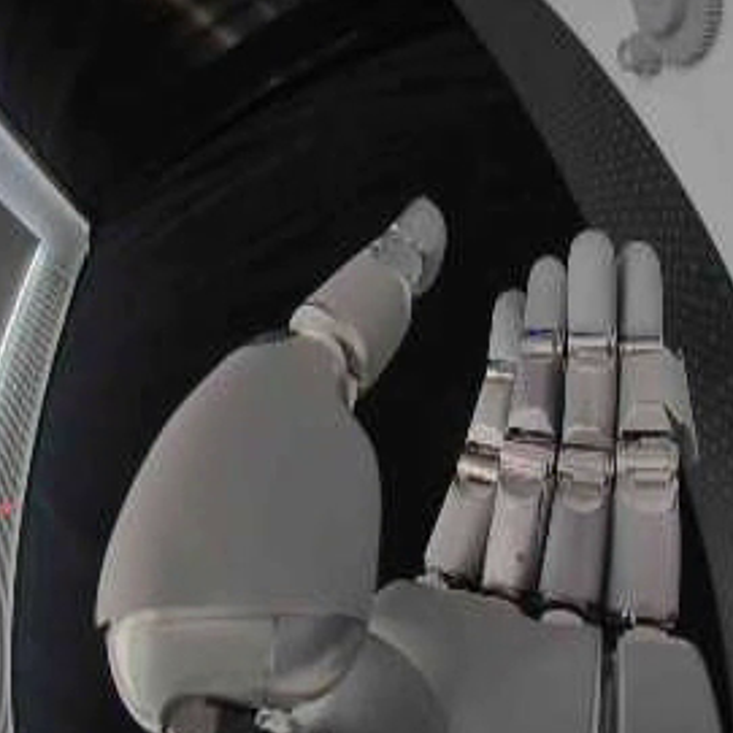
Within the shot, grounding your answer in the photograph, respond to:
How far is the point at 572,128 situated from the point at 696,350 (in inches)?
8.24

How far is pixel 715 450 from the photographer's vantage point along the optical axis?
164mm

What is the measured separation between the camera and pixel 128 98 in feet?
3.622

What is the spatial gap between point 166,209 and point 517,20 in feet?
4.398

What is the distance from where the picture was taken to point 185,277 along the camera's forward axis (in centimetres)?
105.5

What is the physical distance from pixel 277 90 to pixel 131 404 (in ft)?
3.422

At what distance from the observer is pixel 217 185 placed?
3.868ft

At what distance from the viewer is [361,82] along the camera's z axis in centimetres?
111.6

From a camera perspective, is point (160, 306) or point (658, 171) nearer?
point (658, 171)

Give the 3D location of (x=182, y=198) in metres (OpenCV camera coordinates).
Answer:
(-0.703, -0.502, 1.237)

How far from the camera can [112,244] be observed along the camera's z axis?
133.8 cm

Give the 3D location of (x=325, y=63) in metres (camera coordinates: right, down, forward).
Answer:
(-0.173, -0.911, 1.195)

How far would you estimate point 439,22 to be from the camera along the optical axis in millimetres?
1094

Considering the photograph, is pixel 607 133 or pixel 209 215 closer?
pixel 607 133

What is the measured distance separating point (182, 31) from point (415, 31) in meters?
0.832

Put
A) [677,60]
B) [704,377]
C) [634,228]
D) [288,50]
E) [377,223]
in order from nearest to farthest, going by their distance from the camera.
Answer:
[677,60]
[704,377]
[634,228]
[377,223]
[288,50]

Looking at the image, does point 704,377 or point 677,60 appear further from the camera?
point 704,377

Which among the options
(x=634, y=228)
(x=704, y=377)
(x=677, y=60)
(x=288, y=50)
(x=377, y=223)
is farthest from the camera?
(x=288, y=50)

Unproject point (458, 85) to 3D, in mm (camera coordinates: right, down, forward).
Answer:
(264, -687, 956)

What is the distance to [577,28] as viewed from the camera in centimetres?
20.6

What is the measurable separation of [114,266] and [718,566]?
1.724 m

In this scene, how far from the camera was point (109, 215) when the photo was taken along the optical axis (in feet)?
4.758

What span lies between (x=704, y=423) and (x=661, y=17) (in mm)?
200
